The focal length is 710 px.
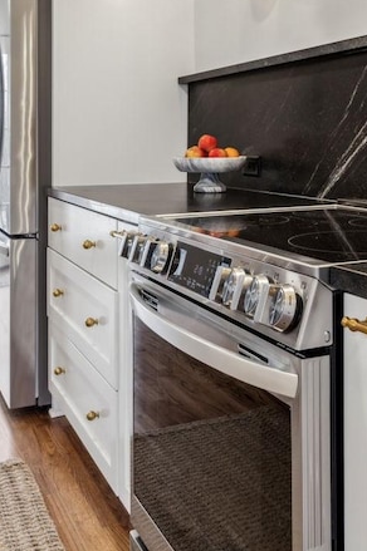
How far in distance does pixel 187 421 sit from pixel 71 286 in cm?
122

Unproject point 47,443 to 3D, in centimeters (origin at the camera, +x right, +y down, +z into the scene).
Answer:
(-49, 59, 279)

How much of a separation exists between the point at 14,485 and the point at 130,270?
1005mm

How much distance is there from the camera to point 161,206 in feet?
6.61

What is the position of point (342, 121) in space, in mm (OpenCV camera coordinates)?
(473, -458, 2050)

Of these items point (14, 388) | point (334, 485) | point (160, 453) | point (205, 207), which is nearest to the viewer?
point (334, 485)

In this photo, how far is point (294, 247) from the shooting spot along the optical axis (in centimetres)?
123

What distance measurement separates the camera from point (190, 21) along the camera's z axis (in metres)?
3.07

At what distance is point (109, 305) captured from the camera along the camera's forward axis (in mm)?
2122

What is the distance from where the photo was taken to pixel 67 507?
2335 millimetres

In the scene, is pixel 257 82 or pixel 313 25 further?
pixel 257 82

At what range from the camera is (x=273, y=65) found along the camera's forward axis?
7.82ft

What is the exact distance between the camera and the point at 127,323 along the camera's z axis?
1.97 m

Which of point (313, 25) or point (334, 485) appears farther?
point (313, 25)

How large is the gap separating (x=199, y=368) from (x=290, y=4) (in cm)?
144

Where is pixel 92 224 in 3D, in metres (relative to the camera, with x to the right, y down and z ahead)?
(-0.28, -0.17, 2.24)

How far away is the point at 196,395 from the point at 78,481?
48.1 inches

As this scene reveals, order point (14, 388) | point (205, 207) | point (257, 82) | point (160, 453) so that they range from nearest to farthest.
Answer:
point (160, 453) → point (205, 207) → point (257, 82) → point (14, 388)

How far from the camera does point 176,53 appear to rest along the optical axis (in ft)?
10.1

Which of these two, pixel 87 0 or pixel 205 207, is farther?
pixel 87 0

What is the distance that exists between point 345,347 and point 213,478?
48 cm

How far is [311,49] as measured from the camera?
83.4 inches

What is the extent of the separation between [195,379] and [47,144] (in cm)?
179
